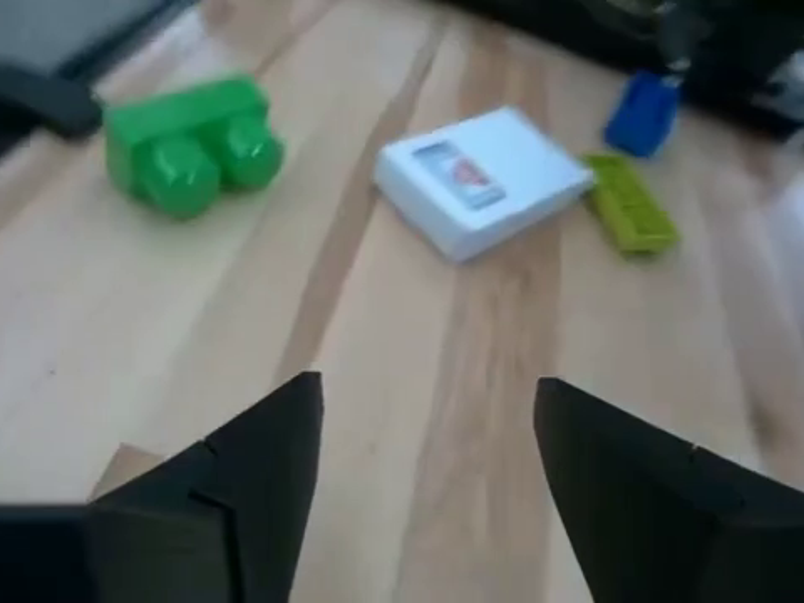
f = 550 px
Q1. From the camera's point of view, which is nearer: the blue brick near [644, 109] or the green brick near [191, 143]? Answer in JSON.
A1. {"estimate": "green brick"}

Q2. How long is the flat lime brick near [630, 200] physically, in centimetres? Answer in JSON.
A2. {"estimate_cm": 6.7}

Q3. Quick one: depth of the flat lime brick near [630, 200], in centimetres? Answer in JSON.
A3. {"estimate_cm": 28.3}

